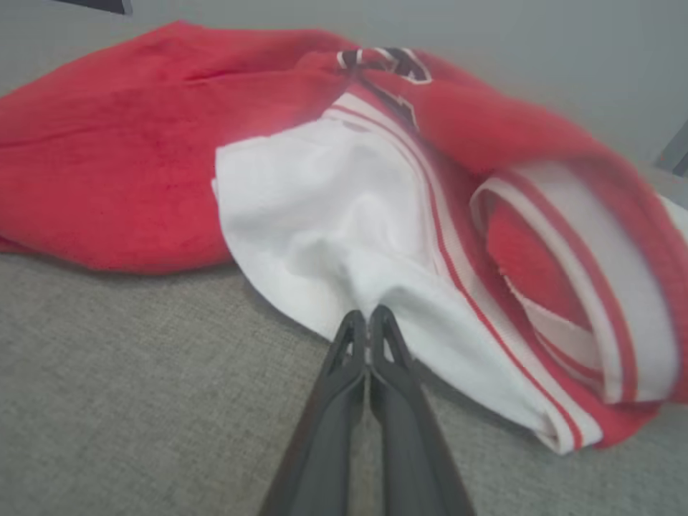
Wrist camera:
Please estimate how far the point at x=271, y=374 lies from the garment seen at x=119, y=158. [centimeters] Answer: 9.3 centimeters
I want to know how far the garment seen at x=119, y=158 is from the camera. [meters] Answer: 0.129 meters
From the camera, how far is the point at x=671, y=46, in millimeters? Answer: 386 millimeters
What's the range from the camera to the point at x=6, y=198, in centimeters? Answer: 12.3 centimeters
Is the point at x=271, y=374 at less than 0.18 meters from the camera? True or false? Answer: True
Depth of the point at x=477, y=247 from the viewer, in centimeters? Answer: 11.5 centimeters
